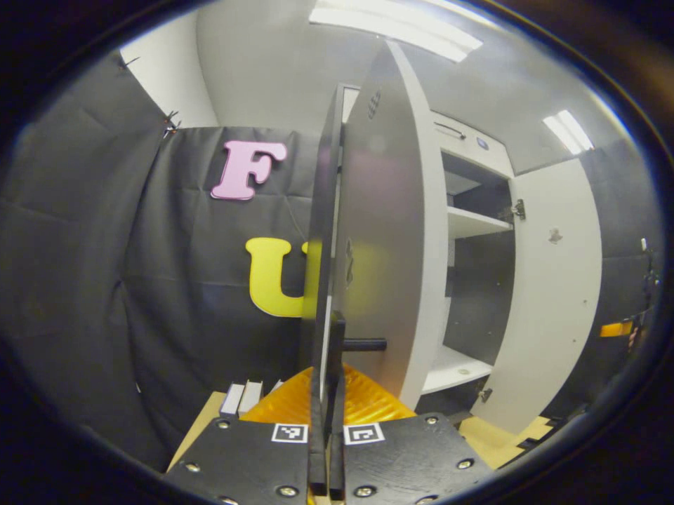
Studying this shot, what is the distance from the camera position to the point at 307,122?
2165 millimetres

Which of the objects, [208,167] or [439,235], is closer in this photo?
[439,235]

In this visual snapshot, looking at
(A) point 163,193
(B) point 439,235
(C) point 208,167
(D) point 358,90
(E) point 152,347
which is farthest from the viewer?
(C) point 208,167

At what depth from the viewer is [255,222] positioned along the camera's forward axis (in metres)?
0.811

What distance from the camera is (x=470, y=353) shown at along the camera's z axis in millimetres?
592

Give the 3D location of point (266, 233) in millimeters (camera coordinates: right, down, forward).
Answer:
(-266, -81, 814)

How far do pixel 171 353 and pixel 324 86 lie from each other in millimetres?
2545

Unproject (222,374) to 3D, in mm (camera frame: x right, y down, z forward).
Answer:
(-451, 561, 687)

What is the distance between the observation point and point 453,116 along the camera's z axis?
19.19 inches

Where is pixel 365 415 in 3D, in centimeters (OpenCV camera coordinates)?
(1.3, 7.8, 7.0)

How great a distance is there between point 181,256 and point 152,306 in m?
0.257

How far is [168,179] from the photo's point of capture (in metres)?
0.709

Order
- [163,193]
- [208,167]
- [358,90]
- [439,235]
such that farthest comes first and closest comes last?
1. [208,167]
2. [163,193]
3. [358,90]
4. [439,235]

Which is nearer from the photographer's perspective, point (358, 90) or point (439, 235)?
point (439, 235)

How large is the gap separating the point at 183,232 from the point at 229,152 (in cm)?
45.2

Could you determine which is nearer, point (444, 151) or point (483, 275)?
point (444, 151)

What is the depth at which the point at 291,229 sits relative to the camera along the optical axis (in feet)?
2.756

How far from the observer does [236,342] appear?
0.724m

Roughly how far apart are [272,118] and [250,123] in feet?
0.995

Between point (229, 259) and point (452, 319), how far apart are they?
0.875 meters

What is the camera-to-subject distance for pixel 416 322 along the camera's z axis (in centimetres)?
10.6

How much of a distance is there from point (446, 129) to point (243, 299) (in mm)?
900

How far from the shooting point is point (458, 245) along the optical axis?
0.759m
